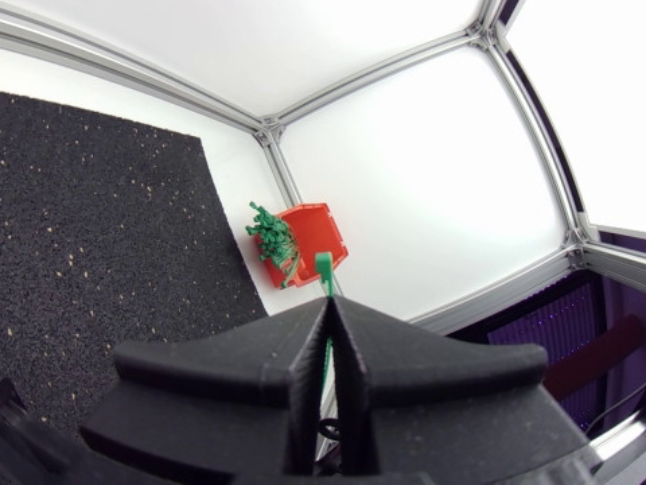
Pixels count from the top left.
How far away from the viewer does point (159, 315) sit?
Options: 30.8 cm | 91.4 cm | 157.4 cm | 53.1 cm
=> 30.8 cm
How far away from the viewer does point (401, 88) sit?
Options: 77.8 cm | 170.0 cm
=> 77.8 cm
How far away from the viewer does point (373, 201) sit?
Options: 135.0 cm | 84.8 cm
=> 84.8 cm
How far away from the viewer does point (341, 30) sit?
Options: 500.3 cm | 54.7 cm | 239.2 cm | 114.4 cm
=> 54.7 cm
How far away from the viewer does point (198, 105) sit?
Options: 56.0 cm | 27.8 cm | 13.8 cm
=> 56.0 cm
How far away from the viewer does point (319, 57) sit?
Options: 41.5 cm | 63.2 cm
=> 63.2 cm
